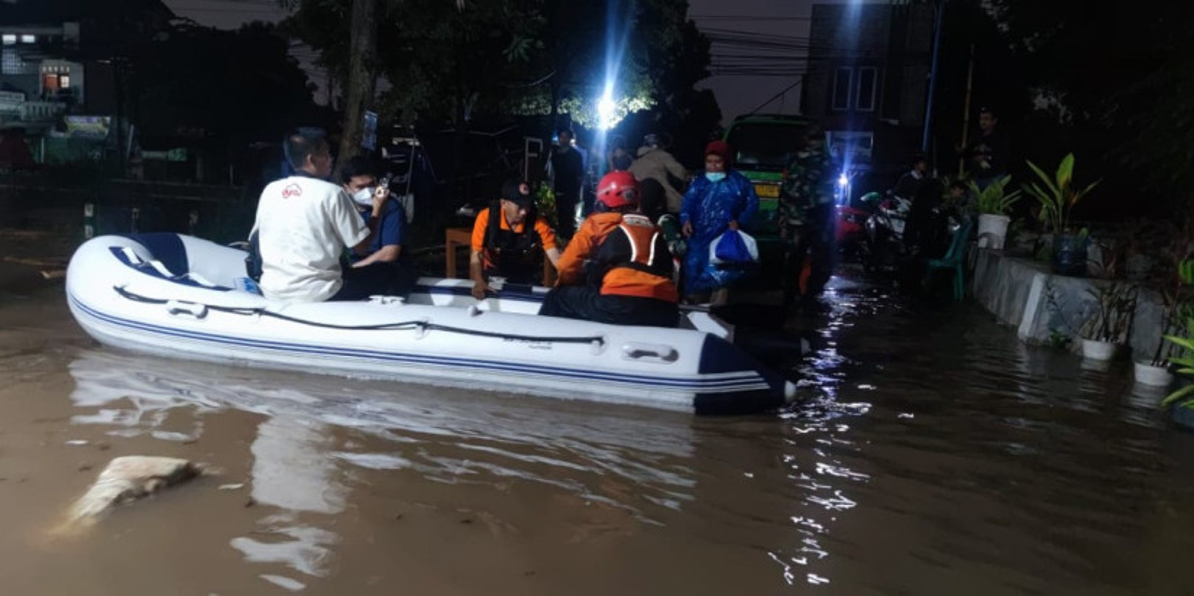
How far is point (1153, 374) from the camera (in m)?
6.49
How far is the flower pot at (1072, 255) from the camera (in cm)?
785.2
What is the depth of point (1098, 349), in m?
7.21
